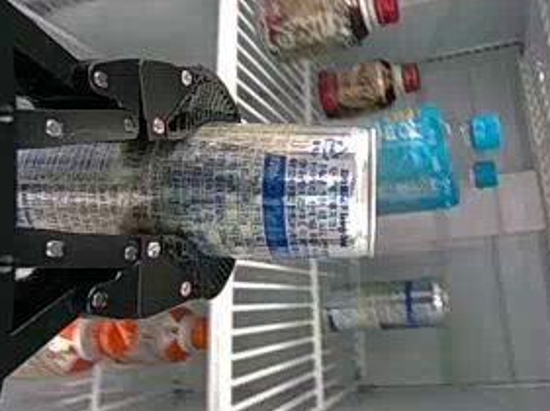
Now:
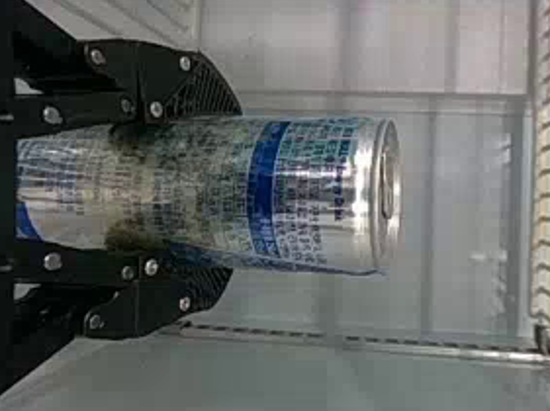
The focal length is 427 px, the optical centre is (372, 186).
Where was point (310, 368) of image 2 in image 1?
[446, 397]
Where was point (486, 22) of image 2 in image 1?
[515, 191]
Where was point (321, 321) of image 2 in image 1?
[445, 378]
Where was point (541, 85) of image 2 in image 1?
out of view
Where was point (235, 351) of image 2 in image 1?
[401, 394]
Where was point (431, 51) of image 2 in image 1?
[486, 211]
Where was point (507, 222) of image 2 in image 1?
[549, 305]
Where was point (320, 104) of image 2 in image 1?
[427, 247]
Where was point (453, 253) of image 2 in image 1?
[519, 328]
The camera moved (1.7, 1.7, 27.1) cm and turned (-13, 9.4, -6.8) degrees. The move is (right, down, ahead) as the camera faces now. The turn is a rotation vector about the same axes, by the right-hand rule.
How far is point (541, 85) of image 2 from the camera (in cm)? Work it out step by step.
Same point in image 1: out of view, so can't triangulate
Depth ≈ 31.4 cm
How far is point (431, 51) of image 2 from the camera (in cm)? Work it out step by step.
Same point in image 1: (486, 211)
Lens distortion: small
With the camera's turn undone = (486, 211) rotated by (13, -9.4, 6.8) degrees = (416, 123)
Parallax in y = 123 − 51 = 72 px
Pixels from centre = 123 − 186 = -63 px
Depth = (focal length × move down − pixels from centre × move ahead) ÷ parallax = (427 × 1.7 − (-63) × 27.1) ÷ 72 = (725.9 − (-1707.3)) ÷ 72 = 2433.2 ÷ 72 = 33.8 cm
